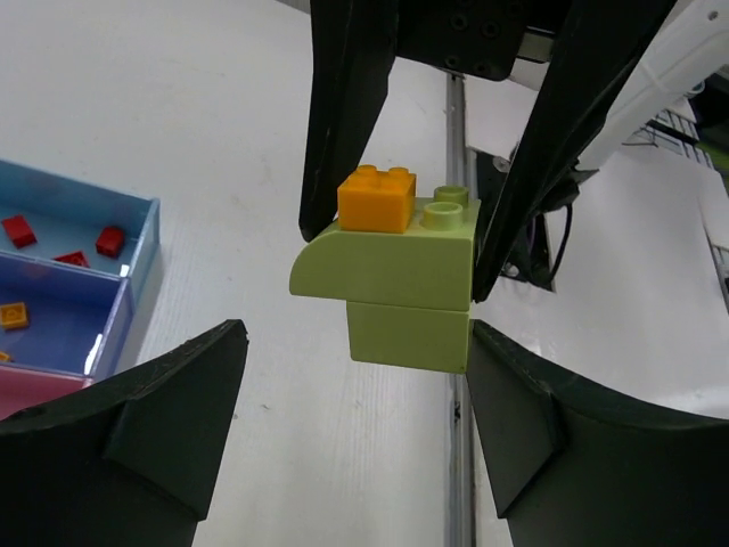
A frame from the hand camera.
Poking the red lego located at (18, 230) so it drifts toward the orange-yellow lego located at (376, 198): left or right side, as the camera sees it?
Left
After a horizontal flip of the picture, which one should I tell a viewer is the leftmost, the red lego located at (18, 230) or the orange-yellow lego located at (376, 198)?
The orange-yellow lego
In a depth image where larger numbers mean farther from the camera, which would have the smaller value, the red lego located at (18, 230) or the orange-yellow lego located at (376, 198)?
The orange-yellow lego
